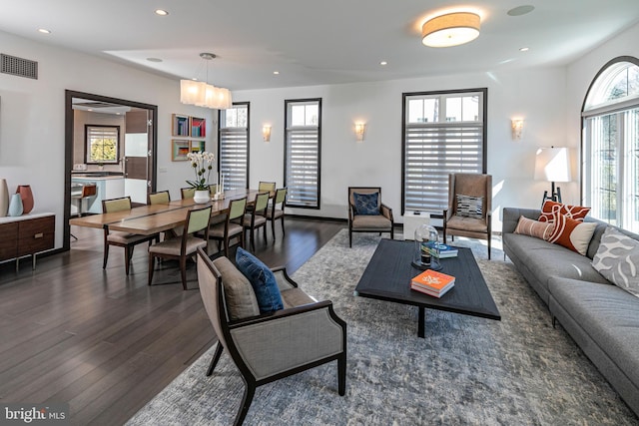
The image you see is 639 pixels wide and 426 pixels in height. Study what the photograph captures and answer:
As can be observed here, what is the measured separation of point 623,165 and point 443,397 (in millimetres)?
4399

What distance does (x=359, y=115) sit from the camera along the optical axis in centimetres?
725

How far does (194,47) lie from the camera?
494 centimetres

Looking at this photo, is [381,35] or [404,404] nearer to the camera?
[404,404]

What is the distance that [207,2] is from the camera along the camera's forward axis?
349 cm

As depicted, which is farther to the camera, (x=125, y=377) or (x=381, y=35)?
(x=381, y=35)

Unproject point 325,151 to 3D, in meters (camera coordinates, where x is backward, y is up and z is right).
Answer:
(-7.57, 1.38, 0.14)

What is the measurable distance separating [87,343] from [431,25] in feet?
14.6

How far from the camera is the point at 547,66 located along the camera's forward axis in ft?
19.2

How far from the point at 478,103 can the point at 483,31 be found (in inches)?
97.8

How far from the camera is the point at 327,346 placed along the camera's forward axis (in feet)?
6.33

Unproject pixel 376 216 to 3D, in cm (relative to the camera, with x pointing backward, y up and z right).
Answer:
(-573, -7, 97)

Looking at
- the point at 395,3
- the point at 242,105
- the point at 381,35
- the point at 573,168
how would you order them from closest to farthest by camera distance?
1. the point at 395,3
2. the point at 381,35
3. the point at 573,168
4. the point at 242,105

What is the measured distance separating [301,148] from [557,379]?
6500 millimetres

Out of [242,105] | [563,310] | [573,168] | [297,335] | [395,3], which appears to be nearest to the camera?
[297,335]

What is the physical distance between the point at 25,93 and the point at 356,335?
524 cm

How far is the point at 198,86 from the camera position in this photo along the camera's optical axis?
4.94 meters

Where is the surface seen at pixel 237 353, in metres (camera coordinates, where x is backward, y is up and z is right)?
(-1.70, -0.70, -0.41)

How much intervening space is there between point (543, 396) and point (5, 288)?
4.82 m

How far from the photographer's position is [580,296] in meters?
2.41

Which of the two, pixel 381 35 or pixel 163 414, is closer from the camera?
pixel 163 414

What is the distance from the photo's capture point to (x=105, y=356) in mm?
2357

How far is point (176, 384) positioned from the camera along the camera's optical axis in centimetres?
207
